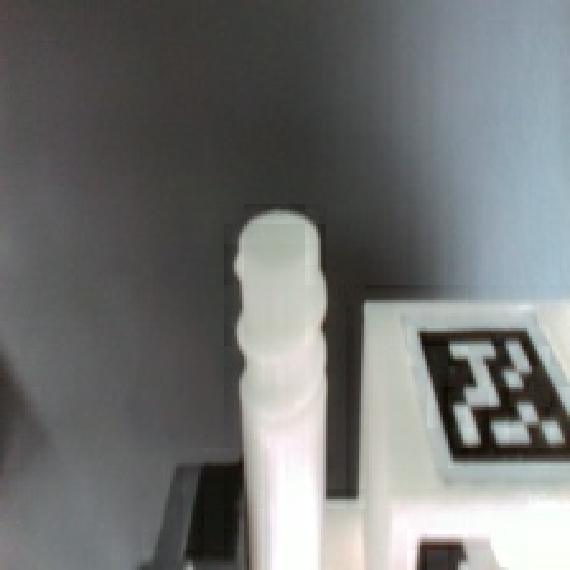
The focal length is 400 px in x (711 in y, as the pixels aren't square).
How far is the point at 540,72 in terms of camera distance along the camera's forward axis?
110 millimetres

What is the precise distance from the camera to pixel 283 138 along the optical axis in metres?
0.119

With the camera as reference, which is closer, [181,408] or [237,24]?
[237,24]

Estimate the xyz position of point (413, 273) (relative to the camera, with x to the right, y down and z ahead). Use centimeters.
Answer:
(3.9, -0.1, 12.7)

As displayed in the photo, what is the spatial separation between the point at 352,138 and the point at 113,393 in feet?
0.316

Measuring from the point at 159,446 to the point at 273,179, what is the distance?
0.236 feet

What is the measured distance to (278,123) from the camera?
0.385 feet

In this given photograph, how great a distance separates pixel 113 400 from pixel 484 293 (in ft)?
0.418

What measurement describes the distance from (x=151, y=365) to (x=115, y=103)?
50 mm

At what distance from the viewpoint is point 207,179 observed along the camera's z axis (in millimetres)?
122

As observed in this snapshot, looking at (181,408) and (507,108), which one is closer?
(507,108)

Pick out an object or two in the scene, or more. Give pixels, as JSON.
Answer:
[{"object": "tagged white block", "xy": [479, 388]}]

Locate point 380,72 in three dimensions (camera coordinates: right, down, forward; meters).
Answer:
(0.026, -0.033, 0.113)

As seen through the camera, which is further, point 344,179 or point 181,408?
point 181,408

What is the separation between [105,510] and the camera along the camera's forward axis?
0.156 meters

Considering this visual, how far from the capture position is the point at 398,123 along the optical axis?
0.381 ft

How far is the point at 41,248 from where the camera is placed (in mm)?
131

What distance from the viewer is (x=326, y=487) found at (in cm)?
14.9
